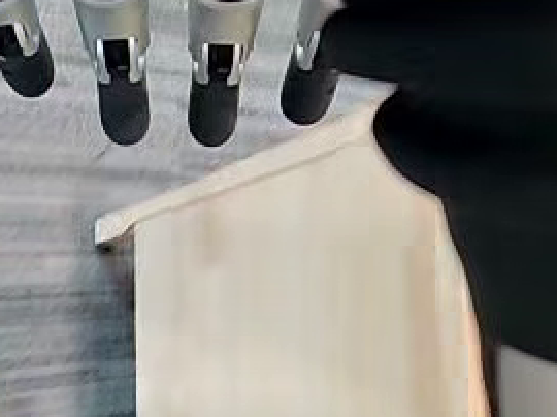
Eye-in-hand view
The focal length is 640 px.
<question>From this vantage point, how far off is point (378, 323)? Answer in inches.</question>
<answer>About 14.3 inches.</answer>
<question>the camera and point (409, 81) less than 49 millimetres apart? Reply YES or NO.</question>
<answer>NO</answer>
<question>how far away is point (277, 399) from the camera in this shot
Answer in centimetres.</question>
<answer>It's roughly 41.2 centimetres from the lens.</answer>
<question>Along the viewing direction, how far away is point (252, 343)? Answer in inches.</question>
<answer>17.3 inches from the camera.</answer>
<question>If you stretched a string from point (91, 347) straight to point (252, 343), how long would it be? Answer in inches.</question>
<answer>10.6 inches or so.</answer>
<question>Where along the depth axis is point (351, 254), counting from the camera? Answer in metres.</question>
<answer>That's 0.384 metres.</answer>
